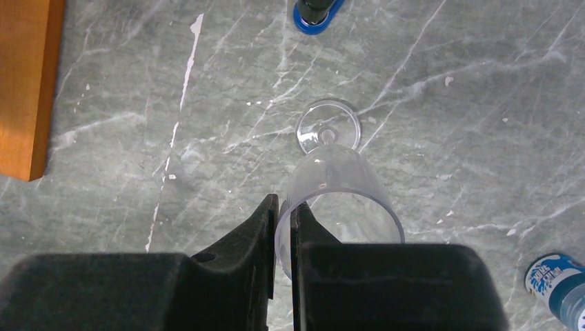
The z-distance from the camera to the spot at (x=412, y=153) is 325 millimeters.
From the viewpoint of this photo, the spot at (x=204, y=132) is 324 millimeters away.
The distance of the spot at (x=412, y=153) from the spot at (x=339, y=307) is about 320 millimeters.
The spot at (x=26, y=156) is at a depth of 313 millimeters.
